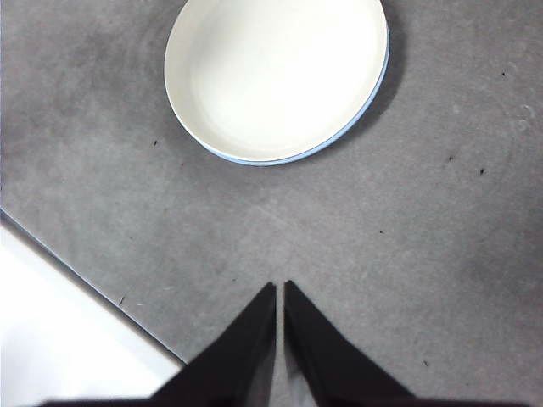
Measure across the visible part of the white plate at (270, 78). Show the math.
Real size ≈ 19.7 cm
Opposite edges: (165, 82), (379, 82)
Size in the image = 379 - 165 = 214 px
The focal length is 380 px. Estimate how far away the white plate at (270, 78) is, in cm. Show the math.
Depth = focal length * real size / size in the image = 380 * 19.7 / 214 = 35.0 cm
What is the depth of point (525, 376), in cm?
25.3
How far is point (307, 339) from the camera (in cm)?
8.5
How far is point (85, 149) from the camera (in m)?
0.42
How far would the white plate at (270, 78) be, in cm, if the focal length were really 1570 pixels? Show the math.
Depth = focal length * real size / size in the image = 1570 * 19.7 / 214 = 144.5 cm
